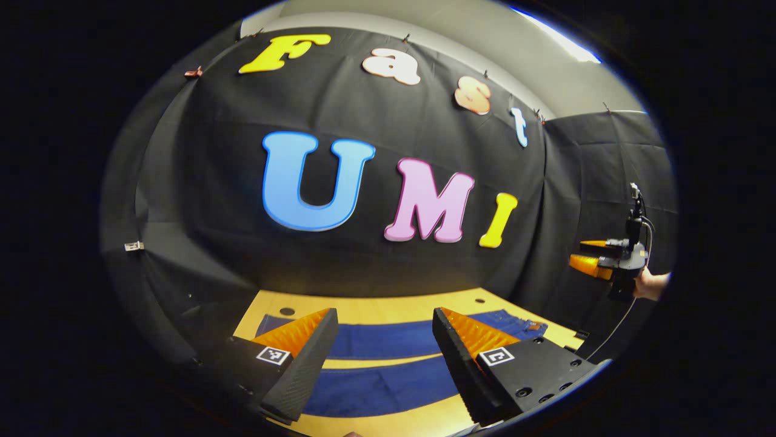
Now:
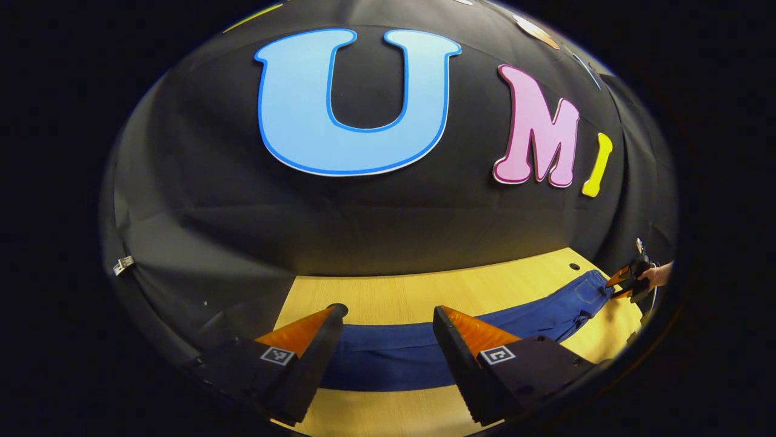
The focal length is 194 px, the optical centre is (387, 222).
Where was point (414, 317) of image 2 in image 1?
hidden
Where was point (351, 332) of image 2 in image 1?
hidden
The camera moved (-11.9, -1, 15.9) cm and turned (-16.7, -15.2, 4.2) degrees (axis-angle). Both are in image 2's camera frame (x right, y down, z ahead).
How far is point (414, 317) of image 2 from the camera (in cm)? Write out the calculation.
In image 1: hidden, so can't triangulate
Depth by eye ≈ 37.7 cm
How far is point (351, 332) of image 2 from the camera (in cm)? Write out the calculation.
In image 1: hidden, so can't triangulate
Depth by eye ≈ 32.6 cm
